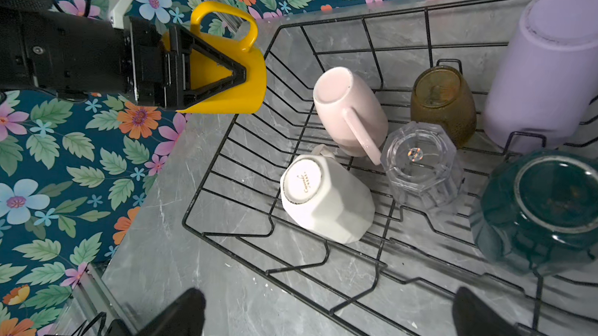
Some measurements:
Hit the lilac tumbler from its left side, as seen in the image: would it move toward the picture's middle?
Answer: No
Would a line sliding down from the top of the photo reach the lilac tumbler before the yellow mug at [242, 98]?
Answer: Yes
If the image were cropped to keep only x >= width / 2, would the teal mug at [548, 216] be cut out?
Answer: No
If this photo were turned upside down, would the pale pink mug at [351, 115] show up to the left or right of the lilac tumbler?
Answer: Right
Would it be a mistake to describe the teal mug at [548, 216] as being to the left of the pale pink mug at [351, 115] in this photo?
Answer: Yes
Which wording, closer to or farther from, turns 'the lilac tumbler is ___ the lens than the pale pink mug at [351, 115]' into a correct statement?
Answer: Closer to
